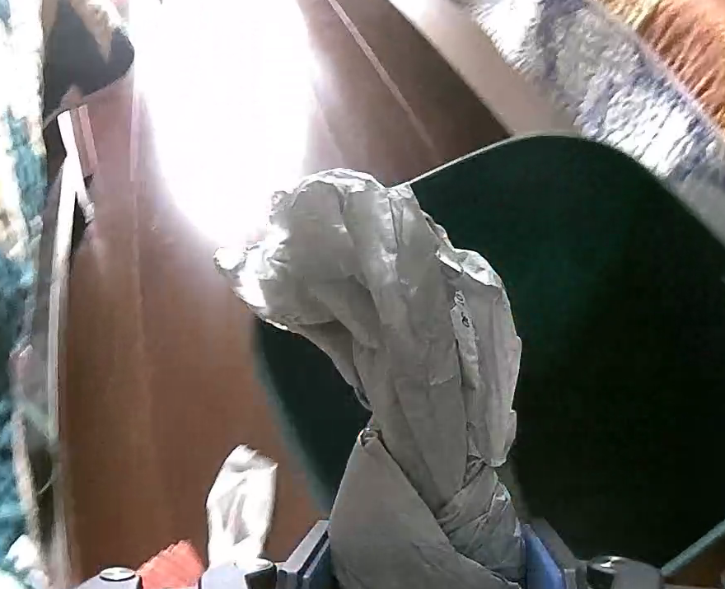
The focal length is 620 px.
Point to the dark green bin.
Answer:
(611, 350)

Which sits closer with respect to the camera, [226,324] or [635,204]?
[635,204]

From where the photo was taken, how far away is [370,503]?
0.383ft

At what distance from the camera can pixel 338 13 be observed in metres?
1.211

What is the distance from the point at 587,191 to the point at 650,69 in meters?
0.168

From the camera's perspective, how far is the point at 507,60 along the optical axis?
0.578m

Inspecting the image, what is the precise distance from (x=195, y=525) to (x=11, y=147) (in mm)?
331

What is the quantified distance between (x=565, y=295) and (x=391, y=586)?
0.264 m

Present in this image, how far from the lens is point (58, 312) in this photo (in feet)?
1.616

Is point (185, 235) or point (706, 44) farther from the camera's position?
point (185, 235)

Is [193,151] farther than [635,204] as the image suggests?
Yes

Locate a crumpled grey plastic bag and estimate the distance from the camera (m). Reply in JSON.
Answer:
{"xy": [393, 366], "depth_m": 0.115}

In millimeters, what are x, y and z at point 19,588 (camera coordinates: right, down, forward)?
(-115, 89, 162)

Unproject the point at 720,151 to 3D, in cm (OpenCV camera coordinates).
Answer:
(22.2, -9.9, 33.8)

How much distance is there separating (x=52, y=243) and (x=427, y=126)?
561mm

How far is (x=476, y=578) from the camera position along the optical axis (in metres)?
0.112

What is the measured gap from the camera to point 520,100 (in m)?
0.579

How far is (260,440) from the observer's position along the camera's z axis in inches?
21.31

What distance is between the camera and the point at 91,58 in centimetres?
60.6
